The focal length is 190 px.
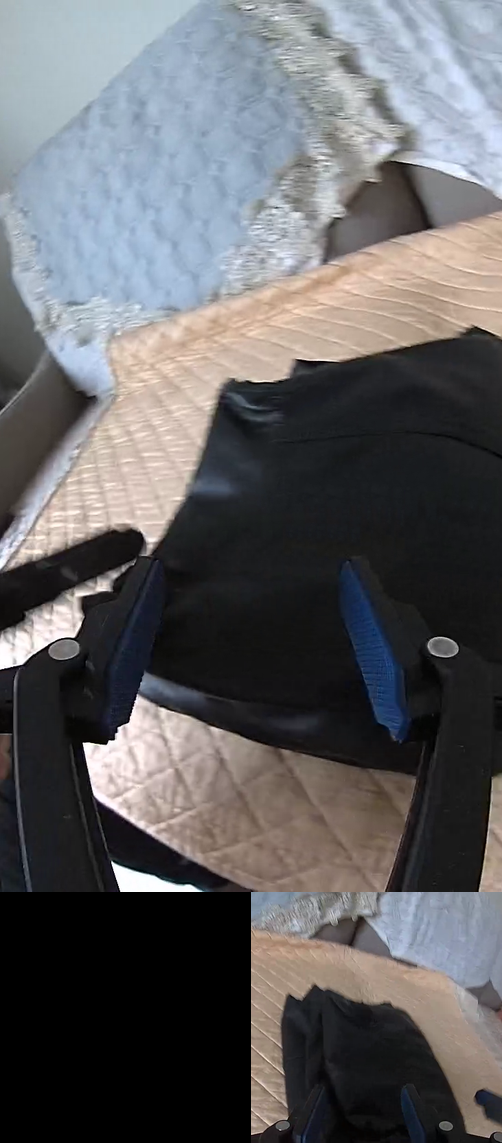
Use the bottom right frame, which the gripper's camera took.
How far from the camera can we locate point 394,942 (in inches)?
20.65

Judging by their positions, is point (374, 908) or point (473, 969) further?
point (473, 969)

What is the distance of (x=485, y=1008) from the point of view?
849mm

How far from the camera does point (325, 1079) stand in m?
0.157

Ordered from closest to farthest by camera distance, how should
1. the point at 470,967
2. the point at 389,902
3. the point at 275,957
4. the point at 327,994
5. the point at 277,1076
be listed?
the point at 277,1076 → the point at 327,994 → the point at 275,957 → the point at 389,902 → the point at 470,967

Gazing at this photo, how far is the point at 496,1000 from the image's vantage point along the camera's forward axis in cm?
89.1

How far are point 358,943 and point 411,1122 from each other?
1.719 feet

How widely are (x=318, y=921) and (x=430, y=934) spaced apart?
0.346 metres

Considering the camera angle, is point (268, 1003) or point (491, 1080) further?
point (491, 1080)

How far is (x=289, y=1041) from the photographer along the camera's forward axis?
0.198 metres

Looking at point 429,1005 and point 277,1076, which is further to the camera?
point 429,1005

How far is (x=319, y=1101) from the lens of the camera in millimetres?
88

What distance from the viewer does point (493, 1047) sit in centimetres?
52.8

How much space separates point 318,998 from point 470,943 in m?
0.649

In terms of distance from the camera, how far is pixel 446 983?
59.0 centimetres

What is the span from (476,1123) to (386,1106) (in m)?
0.217

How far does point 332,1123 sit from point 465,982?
741mm

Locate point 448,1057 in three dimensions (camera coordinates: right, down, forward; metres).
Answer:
(0.146, 0.077, 0.361)

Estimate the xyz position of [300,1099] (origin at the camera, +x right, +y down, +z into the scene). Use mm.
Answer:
(-69, 73, 151)

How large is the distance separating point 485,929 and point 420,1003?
0.509m

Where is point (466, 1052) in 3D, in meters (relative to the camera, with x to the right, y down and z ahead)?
(0.215, 0.077, 0.411)

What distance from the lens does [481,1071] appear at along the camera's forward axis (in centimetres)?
38.0

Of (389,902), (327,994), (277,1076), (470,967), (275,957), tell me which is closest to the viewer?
(277,1076)
